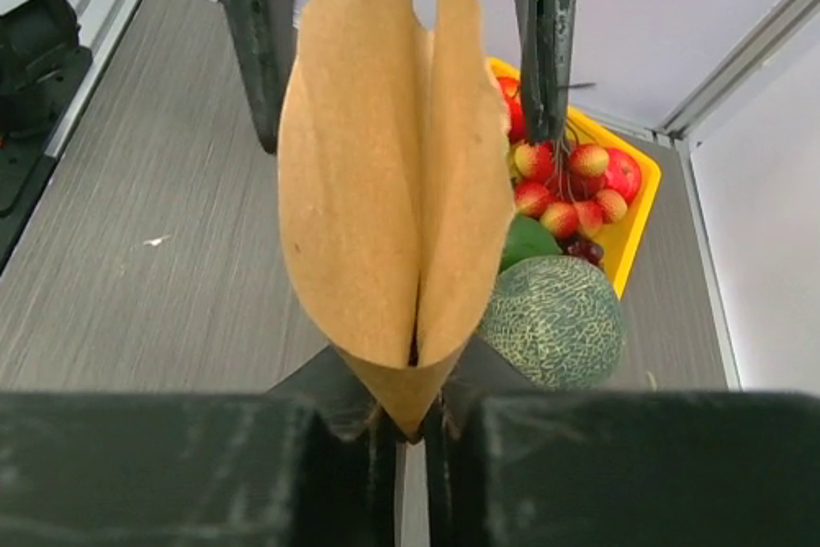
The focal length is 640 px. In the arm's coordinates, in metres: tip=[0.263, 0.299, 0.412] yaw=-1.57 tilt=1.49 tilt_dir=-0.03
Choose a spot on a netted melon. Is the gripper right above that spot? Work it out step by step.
Netted melon: at (552, 320)
Where the gripper would land: (215, 537)
Error right in the picture ≈ 0.201 m
Error up in the picture ≈ 0.141 m
Picture right, in the arm's axes = (cos(yaw), sin(yaw)) = (cos(-1.57), sin(-1.57)) = (0.001, -1.000)
Picture up, in the arm's axes = (-sin(yaw), cos(yaw)) = (1.000, 0.001)
Move = error right × picture right + error up × picture up = 0.201 × (0.001, -1.000) + 0.141 × (1.000, 0.001) = (0.141, -0.201) m
Goal = tip + move = (0.263, 0.299) + (0.141, -0.201) = (0.404, 0.098) m
Distance to move = √(0.141² + (-0.201)²) = 0.246 m
Lined up (within 0.02 m)? 0.246 ≥ 0.02, so no
